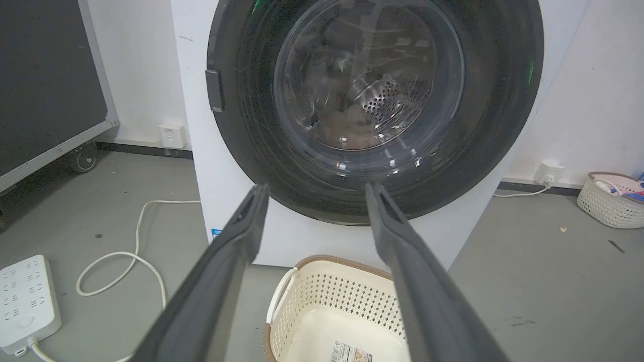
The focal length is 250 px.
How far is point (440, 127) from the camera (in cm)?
43.9
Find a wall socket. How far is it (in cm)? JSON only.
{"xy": [551, 170], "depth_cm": 106.3}
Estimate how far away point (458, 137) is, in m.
0.409
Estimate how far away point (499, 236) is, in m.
0.871
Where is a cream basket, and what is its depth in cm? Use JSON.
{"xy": [334, 320], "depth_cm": 56.4}
